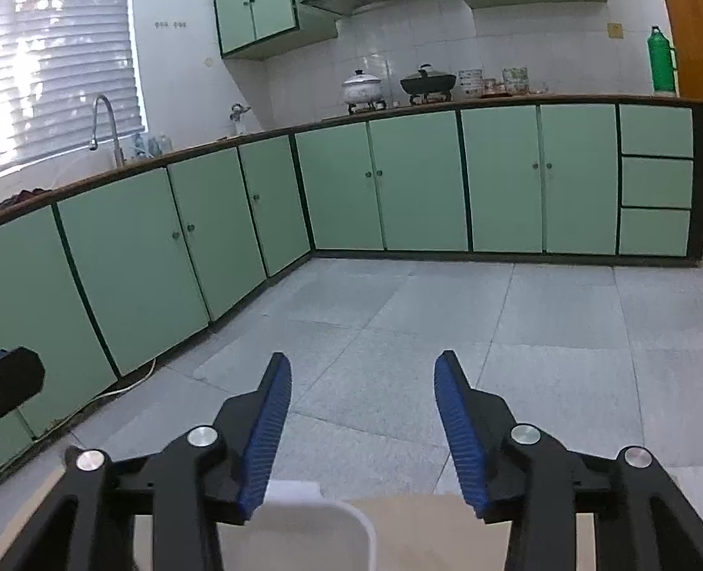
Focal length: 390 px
Tell me the distance between the camera and the spot at pixel (661, 244). [feet]
4 feet

Please tell me whether the spot at pixel (549, 500) or the spot at pixel (54, 290) is farther from the camera.
the spot at pixel (54, 290)

How much distance separates the camera from the spot at pixel (89, 6) (feet)?
4 feet

What's the camera's distance to the spot at pixel (202, 105) (feet)?
7 feet

